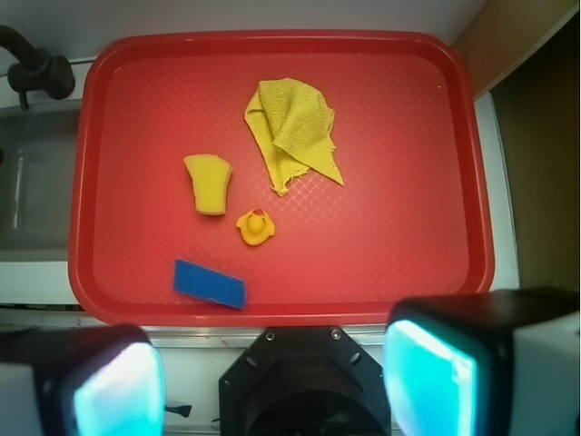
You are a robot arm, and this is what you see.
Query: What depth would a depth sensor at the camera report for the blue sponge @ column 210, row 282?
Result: The distance from the camera to the blue sponge @ column 210, row 282 is 269 mm.
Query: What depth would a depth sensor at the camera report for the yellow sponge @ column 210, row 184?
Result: The distance from the camera to the yellow sponge @ column 210, row 184 is 273 mm.
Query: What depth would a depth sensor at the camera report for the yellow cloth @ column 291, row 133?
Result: The distance from the camera to the yellow cloth @ column 291, row 133 is 270 mm.
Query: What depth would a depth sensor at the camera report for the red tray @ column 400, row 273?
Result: The distance from the camera to the red tray @ column 400, row 273 is 291 mm.
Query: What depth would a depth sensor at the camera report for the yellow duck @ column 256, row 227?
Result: The distance from the camera to the yellow duck @ column 256, row 227 is 275 mm.
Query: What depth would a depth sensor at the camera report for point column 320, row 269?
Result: The distance from the camera to point column 320, row 269 is 289 mm.
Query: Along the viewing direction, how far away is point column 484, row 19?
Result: In this image, the depth of point column 484, row 19 is roughly 273 mm.
